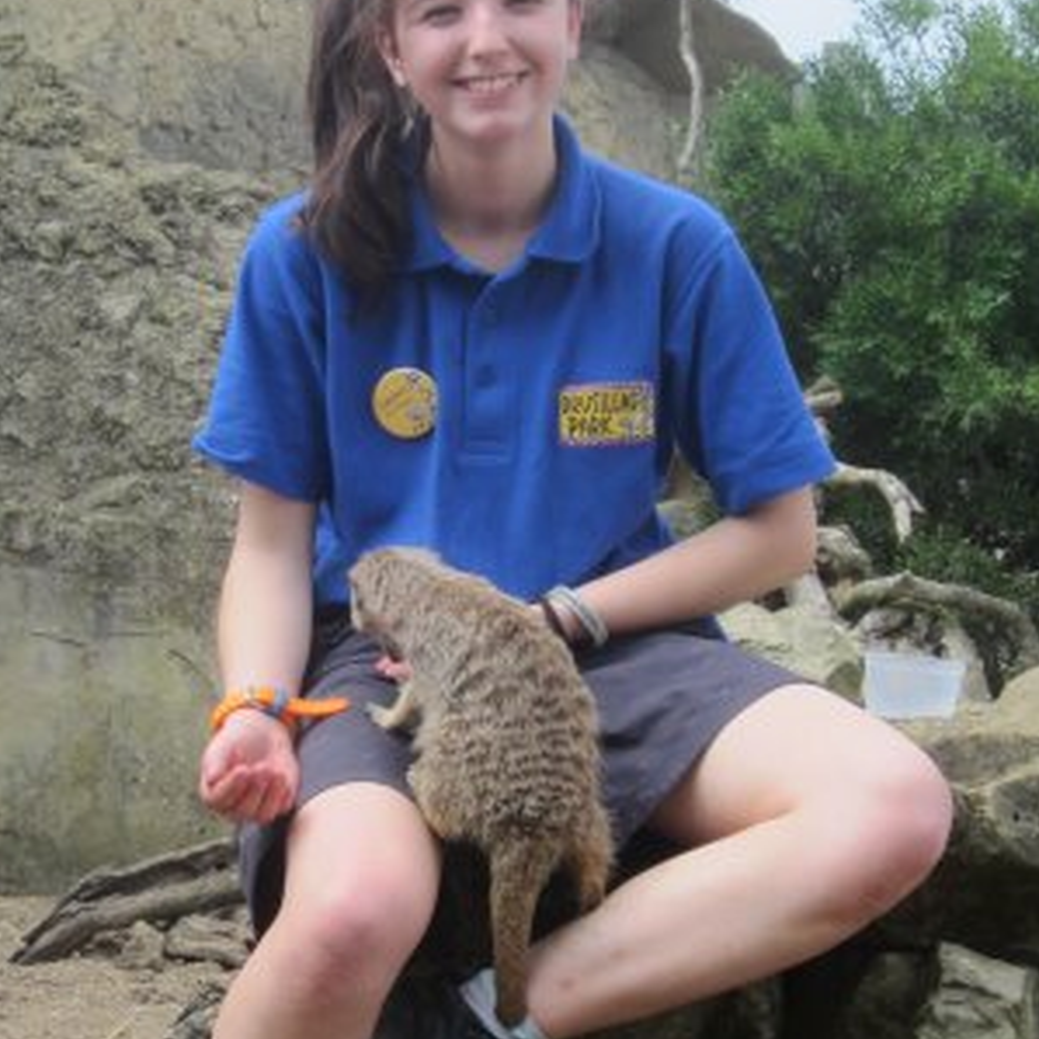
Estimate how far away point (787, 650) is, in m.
5.848
